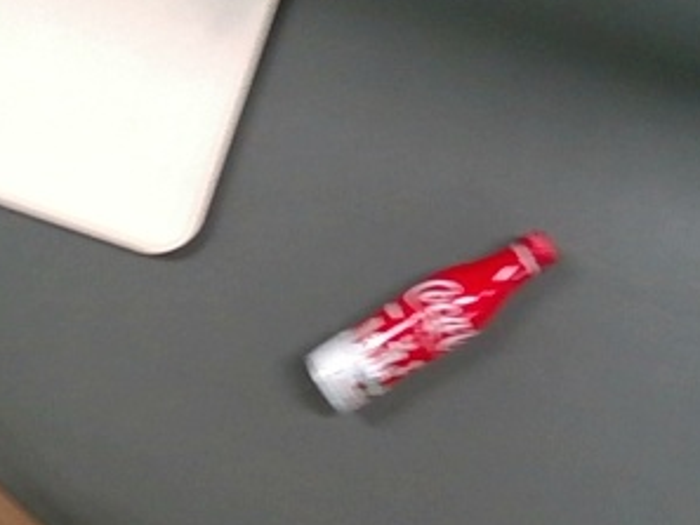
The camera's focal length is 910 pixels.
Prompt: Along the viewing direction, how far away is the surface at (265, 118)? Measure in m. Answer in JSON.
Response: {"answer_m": 0.689}

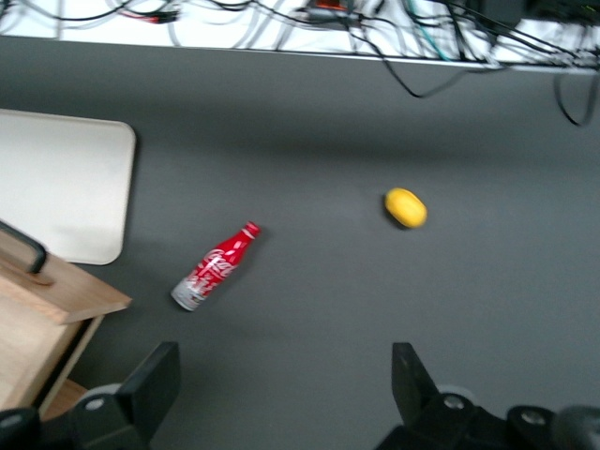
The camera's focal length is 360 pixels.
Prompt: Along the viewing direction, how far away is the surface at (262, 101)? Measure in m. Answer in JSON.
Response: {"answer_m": 0.693}

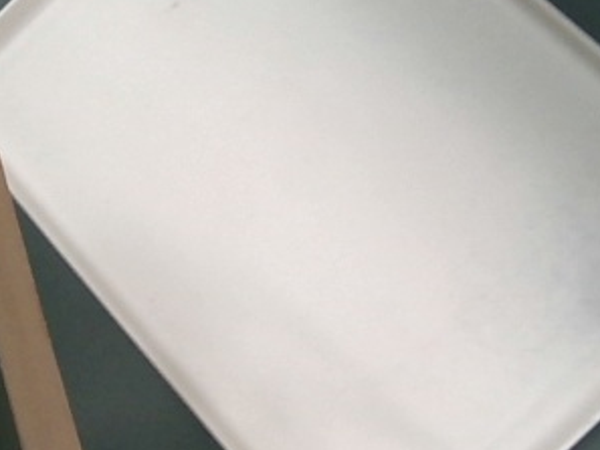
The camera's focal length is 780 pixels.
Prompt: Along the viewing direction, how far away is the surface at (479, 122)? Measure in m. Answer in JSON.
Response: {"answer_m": 0.398}

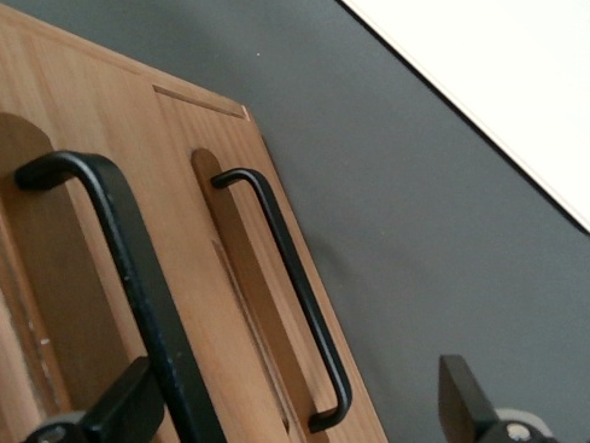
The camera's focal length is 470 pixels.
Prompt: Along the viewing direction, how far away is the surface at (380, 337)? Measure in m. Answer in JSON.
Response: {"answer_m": 0.404}

